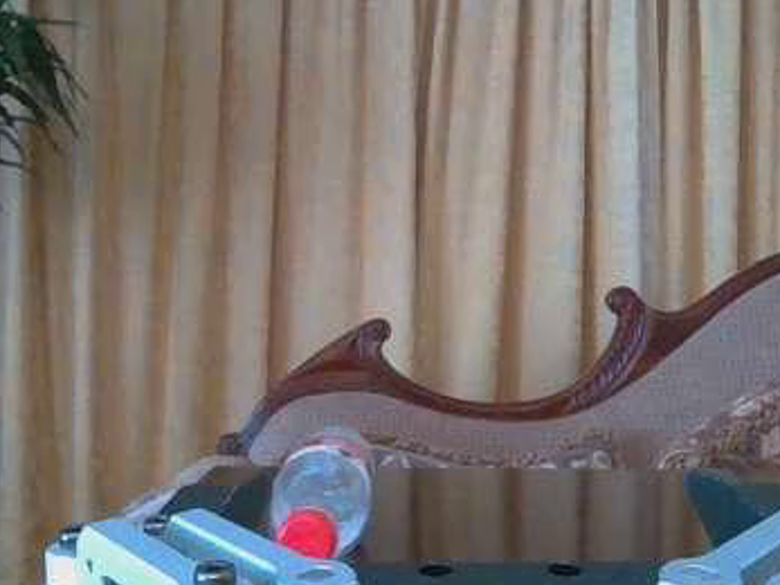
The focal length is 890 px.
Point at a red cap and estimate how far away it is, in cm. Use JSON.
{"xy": [309, 529], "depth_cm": 47.6}
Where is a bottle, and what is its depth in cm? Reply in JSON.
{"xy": [324, 482], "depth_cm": 56.8}
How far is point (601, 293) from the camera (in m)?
2.504
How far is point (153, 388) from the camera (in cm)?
250.1
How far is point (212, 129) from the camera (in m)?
2.498
